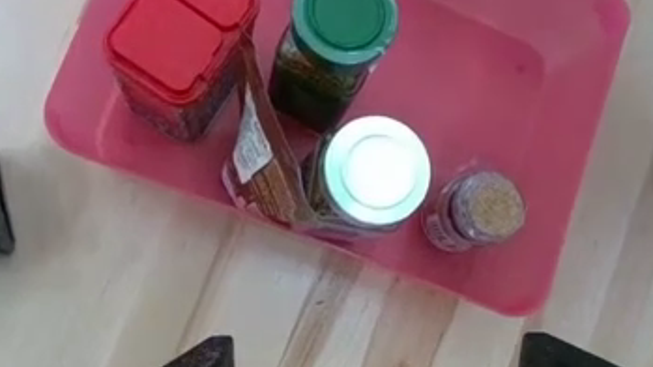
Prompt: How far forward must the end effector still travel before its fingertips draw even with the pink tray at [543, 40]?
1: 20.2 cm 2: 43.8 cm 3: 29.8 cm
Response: 3

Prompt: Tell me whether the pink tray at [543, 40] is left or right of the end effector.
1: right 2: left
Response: 1

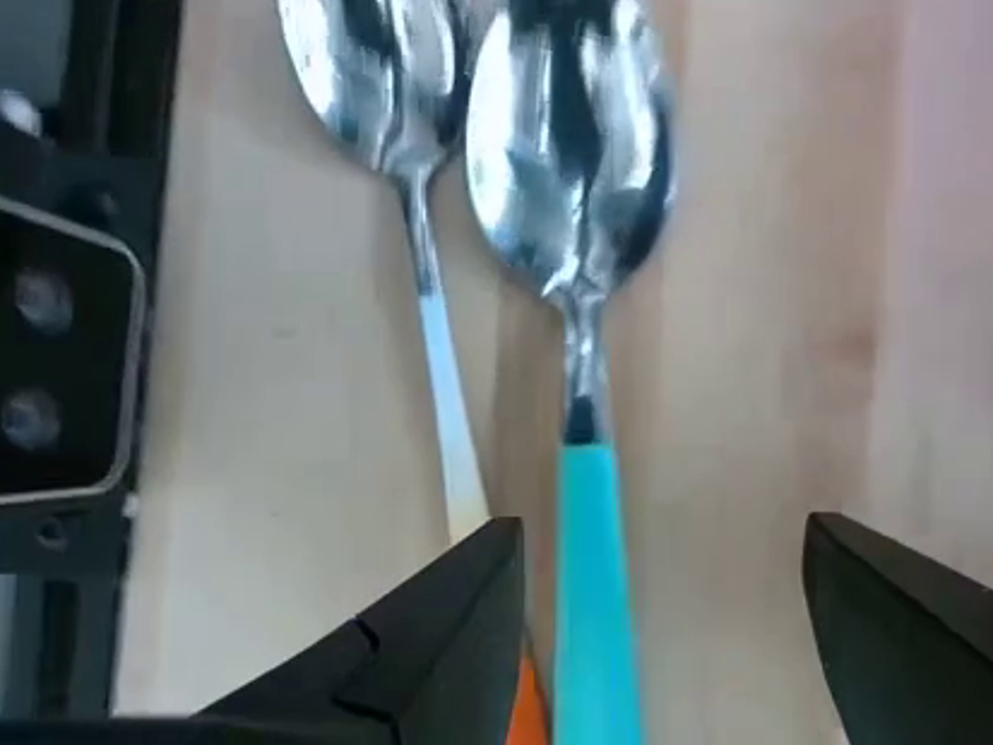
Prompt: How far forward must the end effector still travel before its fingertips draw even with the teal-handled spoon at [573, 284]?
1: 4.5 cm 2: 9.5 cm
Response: 1

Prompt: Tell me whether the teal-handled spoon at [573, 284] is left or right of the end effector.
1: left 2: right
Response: 1

